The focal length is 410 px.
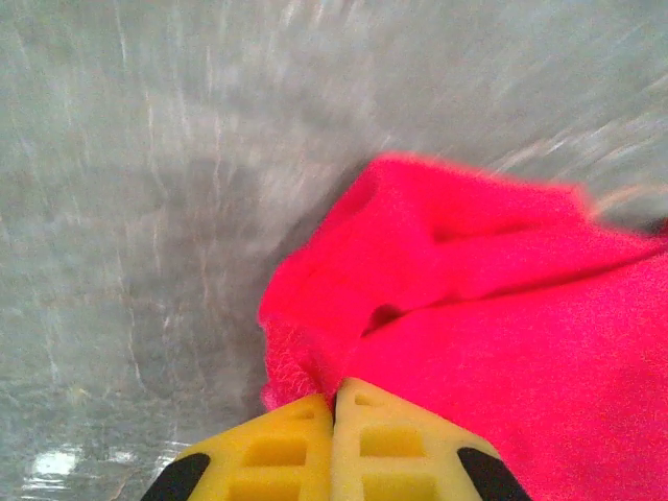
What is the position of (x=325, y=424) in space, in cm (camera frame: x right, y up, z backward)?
(-0.1, -3.1, -7.3)

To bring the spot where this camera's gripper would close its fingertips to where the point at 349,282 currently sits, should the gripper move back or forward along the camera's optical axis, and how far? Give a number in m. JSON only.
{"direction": "forward", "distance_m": 0.039}

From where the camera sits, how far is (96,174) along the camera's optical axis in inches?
4.63

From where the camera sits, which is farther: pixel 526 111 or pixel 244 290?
pixel 526 111

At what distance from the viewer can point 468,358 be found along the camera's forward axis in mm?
149

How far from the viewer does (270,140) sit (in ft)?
0.425

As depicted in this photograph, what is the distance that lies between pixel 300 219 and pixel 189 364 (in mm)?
59

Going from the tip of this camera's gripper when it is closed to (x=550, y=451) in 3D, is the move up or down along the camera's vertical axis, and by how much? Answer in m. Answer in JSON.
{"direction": "down", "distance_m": 0.045}

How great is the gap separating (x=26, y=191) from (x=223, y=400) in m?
0.086

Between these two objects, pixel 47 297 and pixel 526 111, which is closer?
pixel 47 297

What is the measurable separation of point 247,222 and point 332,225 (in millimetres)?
27

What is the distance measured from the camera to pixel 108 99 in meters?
0.116

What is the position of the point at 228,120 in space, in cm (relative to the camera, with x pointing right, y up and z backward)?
(-3.1, 4.0, -12.6)

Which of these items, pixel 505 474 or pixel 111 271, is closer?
pixel 505 474

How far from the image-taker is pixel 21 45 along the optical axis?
0.109 m

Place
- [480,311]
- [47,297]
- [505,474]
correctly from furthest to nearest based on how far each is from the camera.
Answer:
[480,311]
[47,297]
[505,474]

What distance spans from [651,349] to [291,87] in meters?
0.174

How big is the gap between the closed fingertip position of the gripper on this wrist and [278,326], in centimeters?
3.9

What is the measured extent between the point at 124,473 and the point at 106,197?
0.088 m

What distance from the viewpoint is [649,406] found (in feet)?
0.545

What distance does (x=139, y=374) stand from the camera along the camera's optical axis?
12.8cm

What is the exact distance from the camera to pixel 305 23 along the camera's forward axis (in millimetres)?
128

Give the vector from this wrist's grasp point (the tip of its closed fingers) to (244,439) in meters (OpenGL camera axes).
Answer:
(-0.015, 0.003, 0.024)

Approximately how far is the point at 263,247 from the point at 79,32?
0.259ft

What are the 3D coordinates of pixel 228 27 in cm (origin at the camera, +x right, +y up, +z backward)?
(-3.0, 6.7, -12.2)

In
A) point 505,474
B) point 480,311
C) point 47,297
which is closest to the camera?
point 505,474

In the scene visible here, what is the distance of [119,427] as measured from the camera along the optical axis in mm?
128
